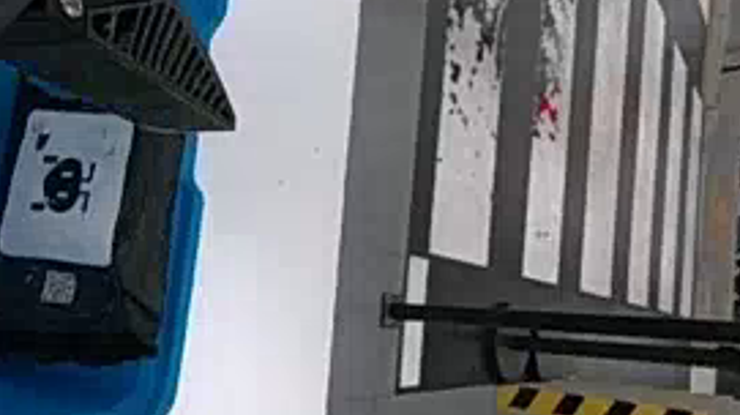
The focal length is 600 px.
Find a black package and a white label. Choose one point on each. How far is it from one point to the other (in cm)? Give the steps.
Black package: at (75, 301), depth ≈ 25.0 cm
White label: at (66, 189), depth ≈ 24.9 cm
Offset in the image plane ≈ 4.8 cm
Depth offset = 25.0 − 24.9 = 0.1 cm
Distance = √(offset in the image plane² + depth offset²) = √(4.8² + 0.1²) = 4.8 cm
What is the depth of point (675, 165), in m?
5.14
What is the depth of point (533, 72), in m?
2.59
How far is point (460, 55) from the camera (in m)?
2.06
